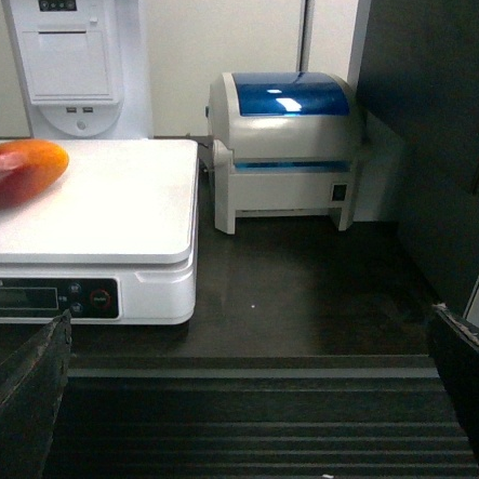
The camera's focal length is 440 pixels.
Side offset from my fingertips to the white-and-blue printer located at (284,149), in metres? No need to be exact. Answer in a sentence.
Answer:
The left-right offset of the white-and-blue printer located at (284,149) with respect to the end effector is 0.08 m to the right.
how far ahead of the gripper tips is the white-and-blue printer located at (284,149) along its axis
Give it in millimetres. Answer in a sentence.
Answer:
The forward distance from the fingertips along the approach axis to the white-and-blue printer located at (284,149) is 394 mm.
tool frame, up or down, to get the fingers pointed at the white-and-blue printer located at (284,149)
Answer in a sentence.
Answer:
In the end effector's frame, the vertical direction toward the white-and-blue printer located at (284,149) is down.
